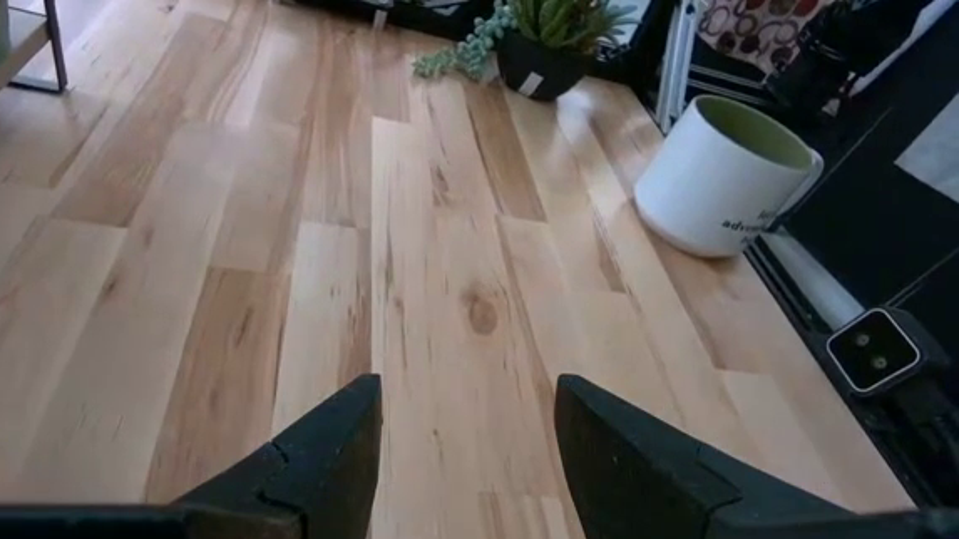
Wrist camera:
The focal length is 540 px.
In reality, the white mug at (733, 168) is 4 in wide.
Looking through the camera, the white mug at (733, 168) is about 15 in away.
